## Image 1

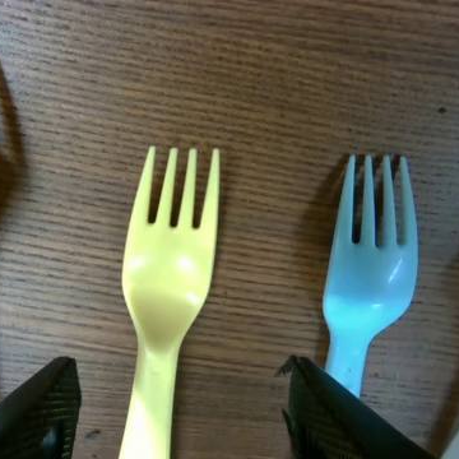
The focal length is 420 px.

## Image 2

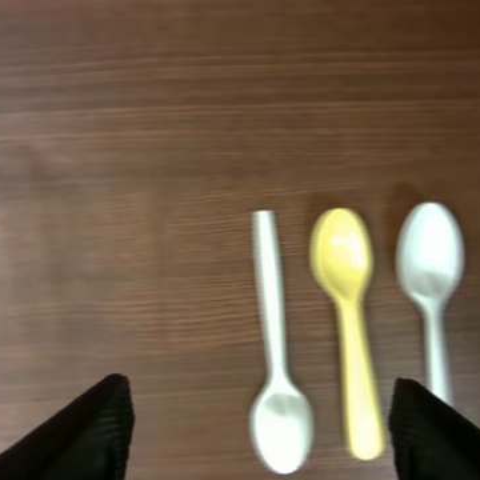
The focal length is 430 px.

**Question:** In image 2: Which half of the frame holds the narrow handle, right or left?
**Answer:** right

